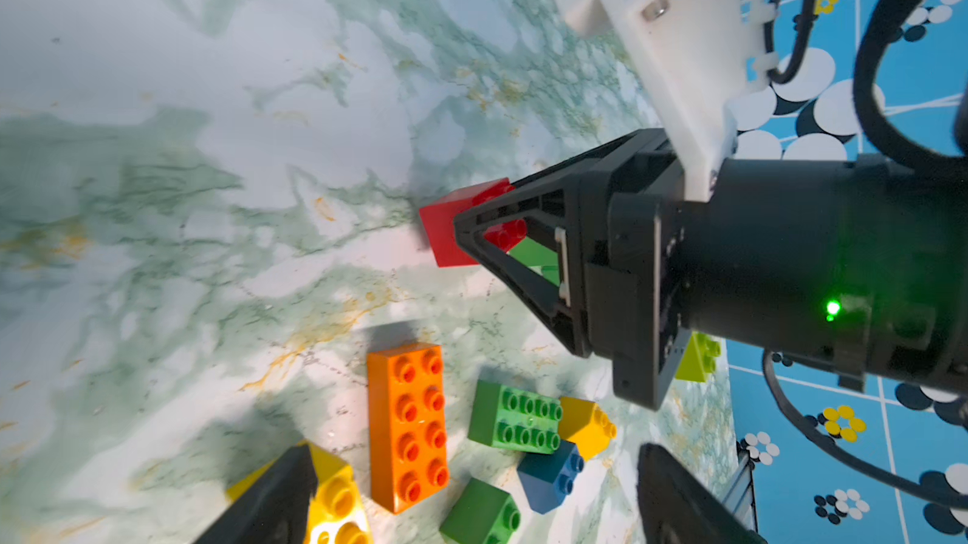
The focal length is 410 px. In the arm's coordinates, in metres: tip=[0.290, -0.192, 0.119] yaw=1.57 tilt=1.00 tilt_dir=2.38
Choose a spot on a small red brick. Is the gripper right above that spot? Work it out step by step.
Small red brick: pixel (445, 230)
Where the gripper would land: (275, 405)
Gap right in the image ≈ 0.067 m
Gap up in the image ≈ 0.074 m
Image right, in the arm's axes = (cos(yaw), sin(yaw)) = (cos(1.57), sin(1.57)) = (0.001, 1.000)
Image up, in the arm's axes = (-sin(yaw), cos(yaw)) = (-1.000, 0.001)
Move = gap right × image right + gap up × image up = 0.067 × (0.001, 1.000) + 0.074 × (-1.000, 0.001) = (-0.074, 0.067) m
New position = tip + move = (0.290, -0.192) + (-0.074, 0.067) = (0.216, -0.125) m
Distance to move = √((-0.074)² + 0.067²) = 0.100 m
Lined up (within 0.02 m)? 0.100 ≥ 0.02, so no
